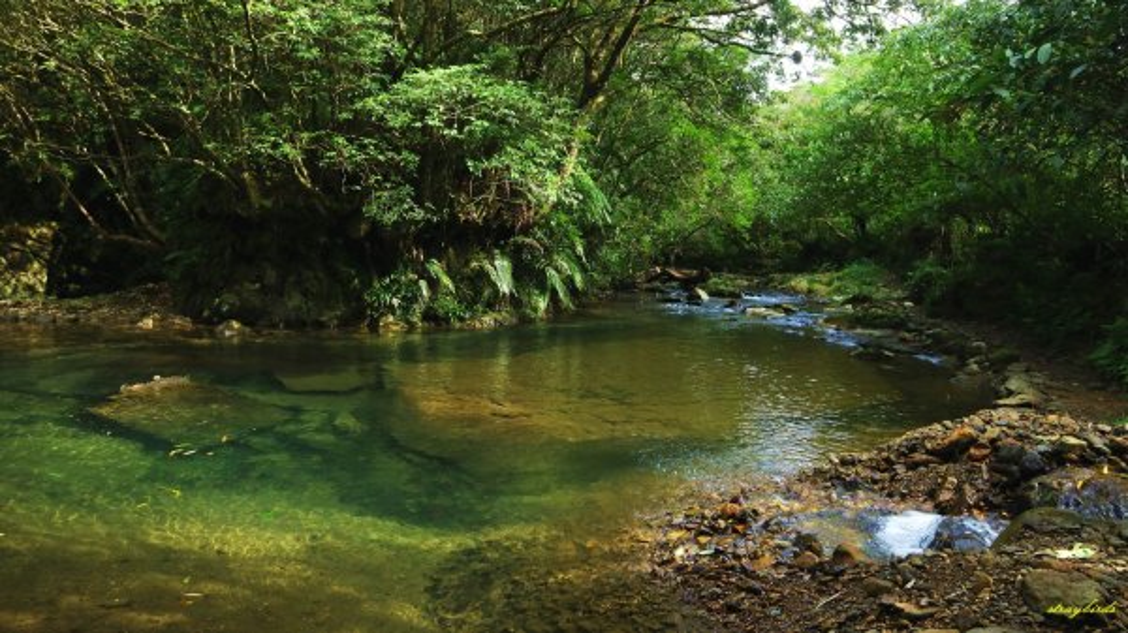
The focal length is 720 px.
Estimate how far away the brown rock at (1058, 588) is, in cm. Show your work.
Edges: (1021, 592), (1105, 592)
Real span ≈ 40.1 cm
Apparent span = 1105 - 1021 = 84 px
Depth = focal length · real span / apparent span = 720 · 40.1 / 84 = 343.7 cm
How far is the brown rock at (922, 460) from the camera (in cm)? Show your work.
Edges: (903, 463), (939, 458)
Real span ≈ 32.9 cm
Apparent span = √((939 - 903)² + (463 - 458)²) = 36 px
Depth = focal length · real span / apparent span = 720 · 32.9 / 36 = 658.0 cm
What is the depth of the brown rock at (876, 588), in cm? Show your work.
Edges: (862, 587), (895, 587)
Real span ≈ 18.9 cm
Apparent span = 895 - 862 = 33 px
Depth = focal length · real span / apparent span = 720 · 18.9 / 33 = 412.4 cm
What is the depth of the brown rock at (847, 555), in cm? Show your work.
Edges: (831, 557), (867, 557)
Real span ≈ 24.0 cm
Apparent span = 867 - 831 = 36 px
Depth = focal length · real span / apparent span = 720 · 24.0 / 36 = 480.0 cm
